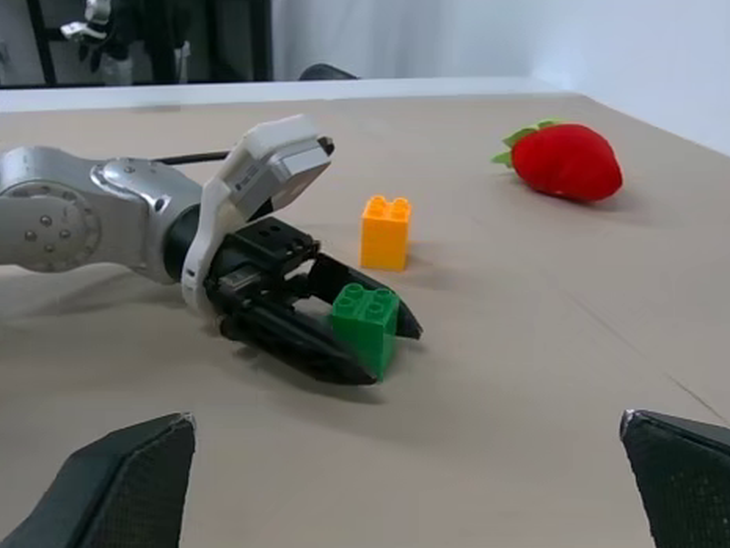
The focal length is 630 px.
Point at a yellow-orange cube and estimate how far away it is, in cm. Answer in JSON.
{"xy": [386, 234], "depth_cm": 40.4}
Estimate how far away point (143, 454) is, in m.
0.078
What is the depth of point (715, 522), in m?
0.077
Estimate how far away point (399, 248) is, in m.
0.408
